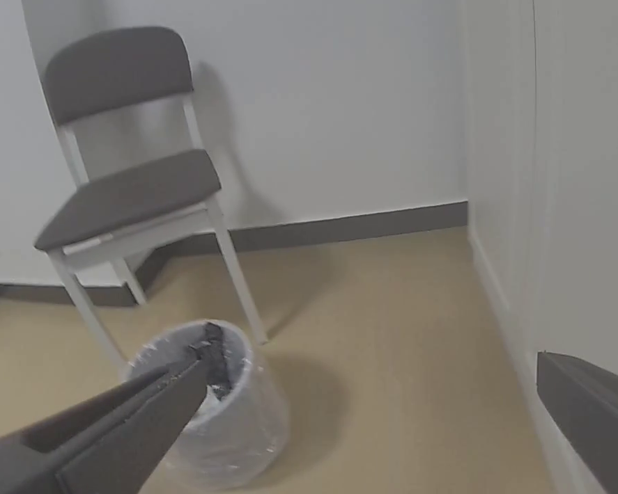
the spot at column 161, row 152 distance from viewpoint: 114.6 cm
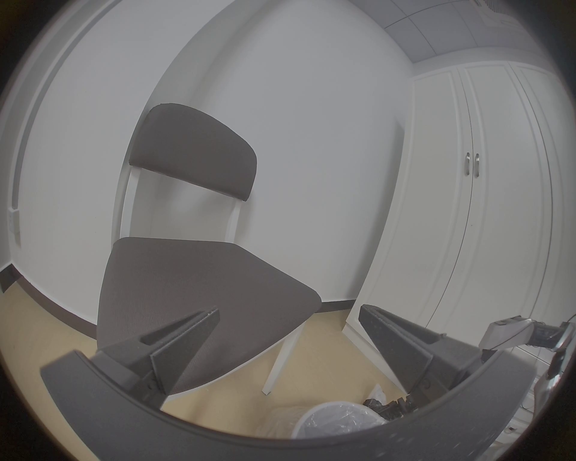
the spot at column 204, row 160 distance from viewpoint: 37.7 cm
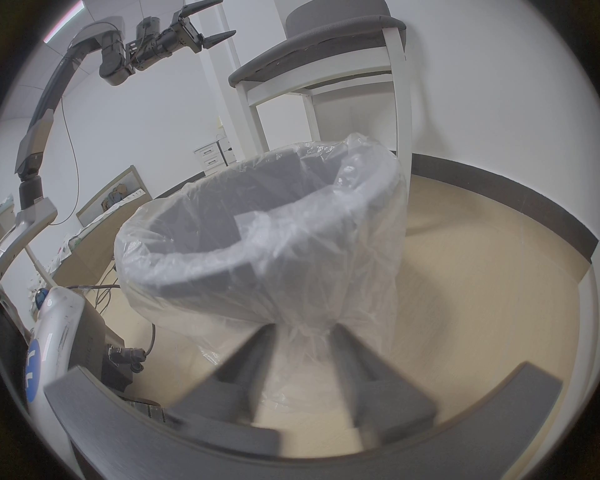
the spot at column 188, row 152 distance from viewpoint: 205.5 cm
